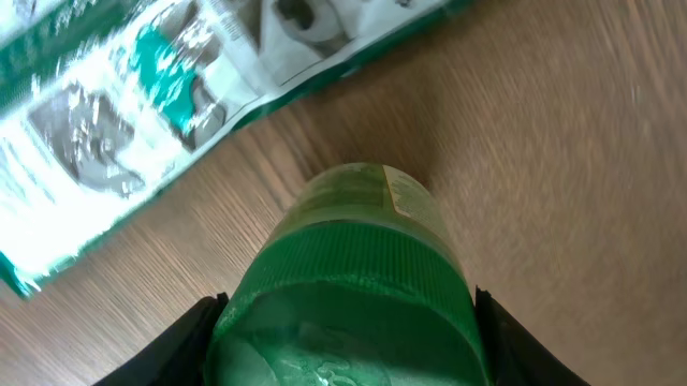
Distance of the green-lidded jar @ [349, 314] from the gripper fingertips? About 25 millimetres.
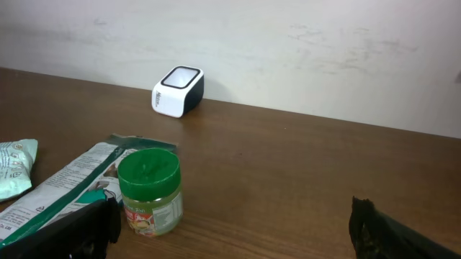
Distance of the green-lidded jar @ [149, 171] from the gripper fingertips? About 176 millimetres.
